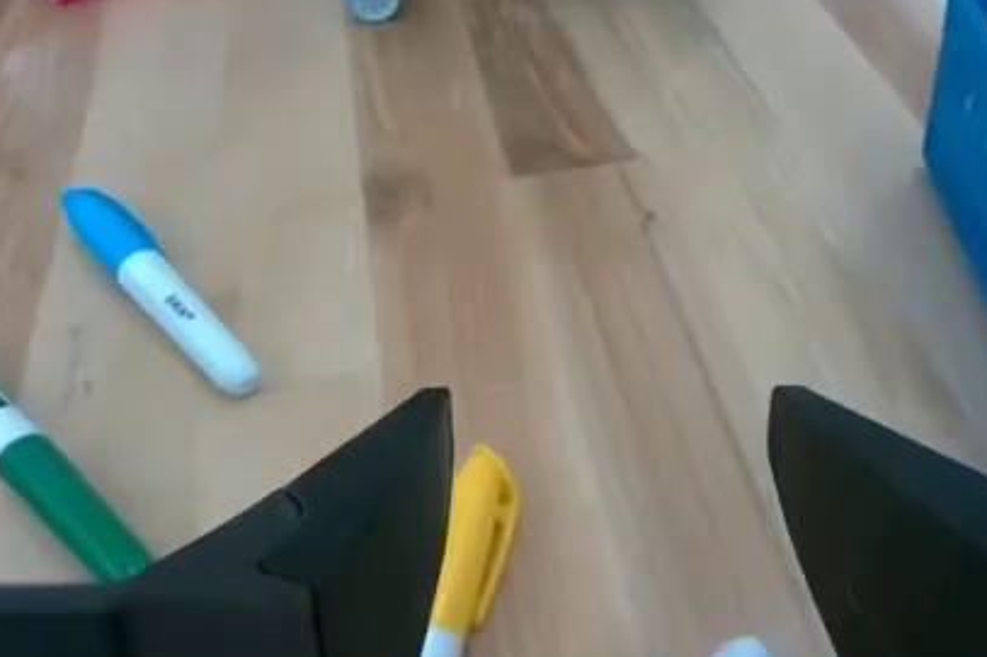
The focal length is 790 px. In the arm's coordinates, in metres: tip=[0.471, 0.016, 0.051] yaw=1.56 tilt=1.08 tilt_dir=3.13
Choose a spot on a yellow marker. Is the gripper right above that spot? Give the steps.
Yellow marker: at (481, 524)
Spot straight below the gripper: (587, 584)
Offset right in the picture ≈ -0.021 m
Offset up in the picture ≈ 0.009 m
Picture right, in the arm's axes = (cos(yaw), sin(yaw)) = (cos(1.56), sin(1.56)) = (0.011, 1.000)
Picture up, in the arm's axes = (-sin(yaw), cos(yaw)) = (-1.000, 0.011)
Move = offset right × picture right + offset up × picture up = -0.021 × (0.011, 1.000) + 0.009 × (-1.000, 0.011) = (-0.009, -0.021) m
Target = tip + move = (0.471, 0.016) + (-0.009, -0.021) = (0.462, -0.005) m
Distance to move = √((-0.009)² + (-0.021)²) = 0.023 m
Lined up (within 0.02 m)? 0.023 ≥ 0.02, so no
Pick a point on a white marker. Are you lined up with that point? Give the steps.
White marker: at (122, 241)
Spot straight below the gripper: (587, 584)
Offset right in the picture ≈ -0.118 m
Offset up in the picture ≈ 0.083 m
Picture right, in the arm's axes = (cos(yaw), sin(yaw)) = (cos(1.56), sin(1.56)) = (0.011, 1.000)
Picture up, in the arm's axes = (-sin(yaw), cos(yaw)) = (-1.000, 0.011)
Move = offset right × picture right + offset up × picture up = -0.118 × (0.011, 1.000) + 0.083 × (-1.000, 0.011) = (-0.084, -0.117) m
Target = tip + move = (0.471, 0.016) + (-0.084, -0.117) = (0.387, -0.101) m
Distance to move = √((-0.084)² + (-0.117)²) = 0.144 m
Lined up (within 0.02 m)? 0.144 ≥ 0.02, so no
